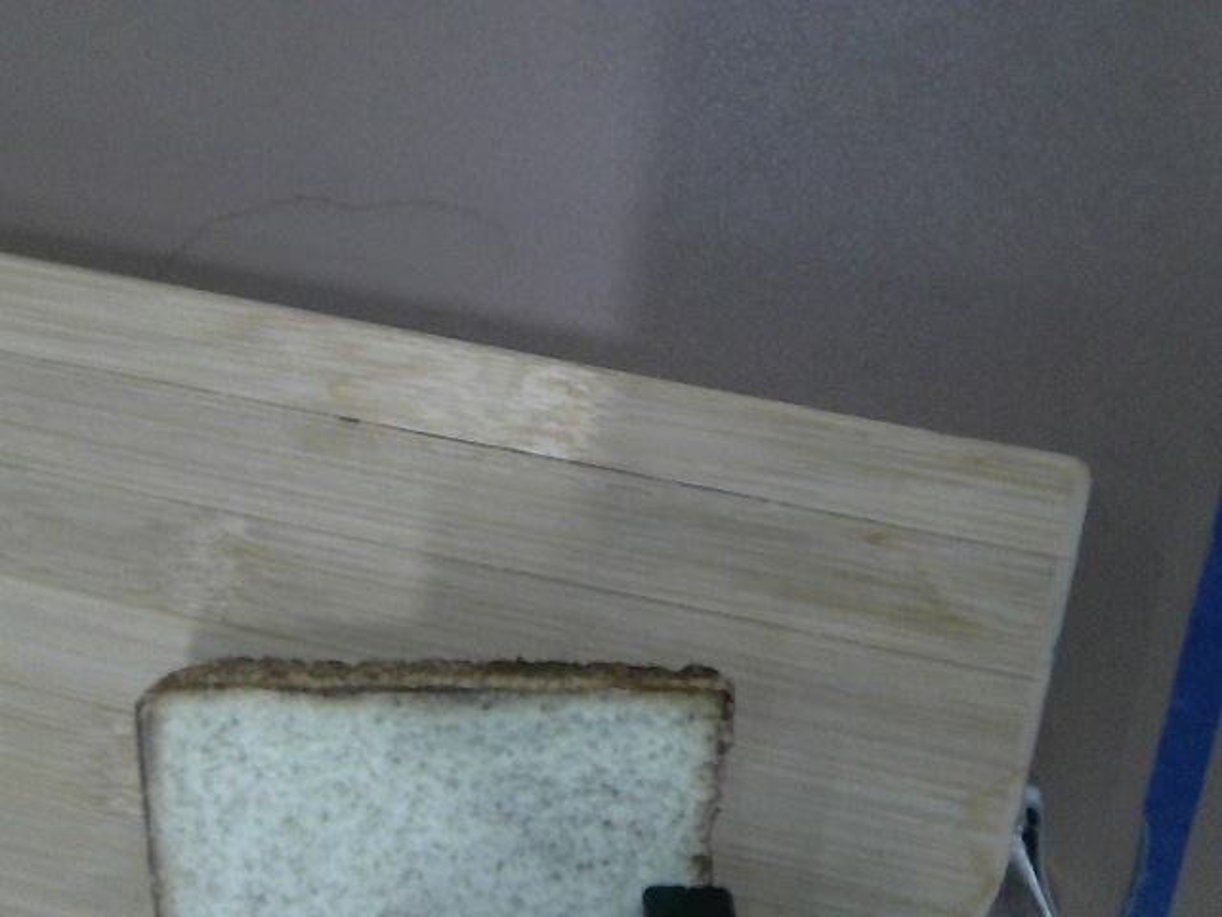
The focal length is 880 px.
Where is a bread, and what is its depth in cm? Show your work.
Location: (316, 788)
Opposite edges: (146, 788), (716, 788)
Size in pixels = 716 - 146 = 570 px
True size ≈ 9.9 cm
Depth = focal length * true size / size in pixels = 880 * 9.9 / 570 = 15.3 cm
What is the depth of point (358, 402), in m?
0.17
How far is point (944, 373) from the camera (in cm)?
17.5
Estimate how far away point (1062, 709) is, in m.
0.17
